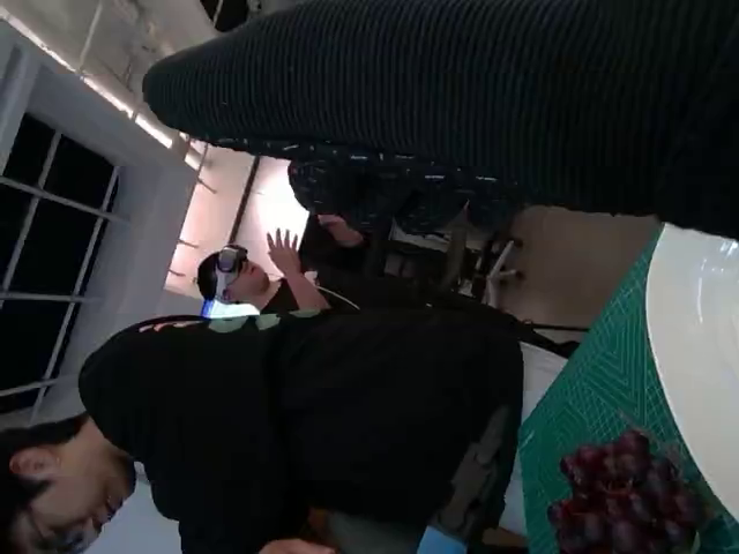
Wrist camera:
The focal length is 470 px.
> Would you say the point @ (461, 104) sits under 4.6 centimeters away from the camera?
no
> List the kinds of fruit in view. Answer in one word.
Grapes
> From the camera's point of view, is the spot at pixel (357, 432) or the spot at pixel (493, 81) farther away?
spot at pixel (357, 432)
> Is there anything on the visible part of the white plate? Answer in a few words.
No, it looks empty
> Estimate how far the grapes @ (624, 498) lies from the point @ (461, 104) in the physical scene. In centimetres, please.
28.1
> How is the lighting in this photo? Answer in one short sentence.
The scene is fairly dim, with a bright patch of light in the background.
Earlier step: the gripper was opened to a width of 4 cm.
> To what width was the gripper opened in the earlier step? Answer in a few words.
4 cm
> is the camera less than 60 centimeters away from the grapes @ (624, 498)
yes
